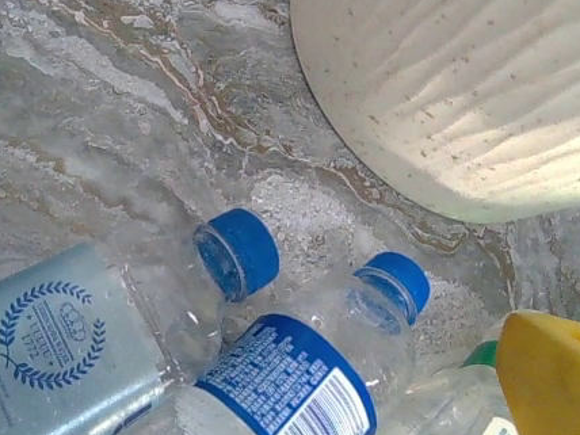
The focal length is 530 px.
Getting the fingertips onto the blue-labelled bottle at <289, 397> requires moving 0.02 m to the right, 0.07 m down and 0.05 m forward.
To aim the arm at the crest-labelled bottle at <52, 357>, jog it 0.05 m to the left and 0.04 m down.
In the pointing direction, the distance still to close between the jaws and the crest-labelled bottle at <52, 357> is 0.04 m.
